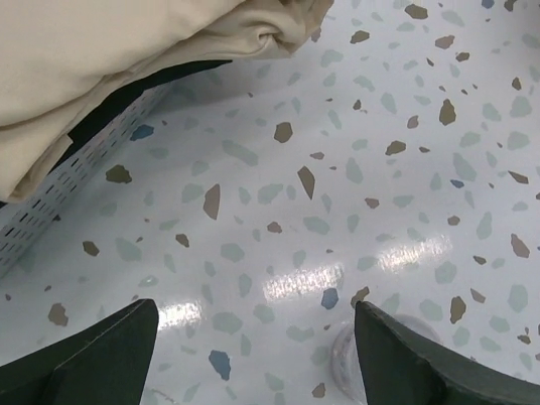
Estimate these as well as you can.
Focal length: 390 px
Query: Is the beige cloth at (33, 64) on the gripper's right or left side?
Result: left
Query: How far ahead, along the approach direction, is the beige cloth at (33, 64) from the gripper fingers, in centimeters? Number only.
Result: 6.5
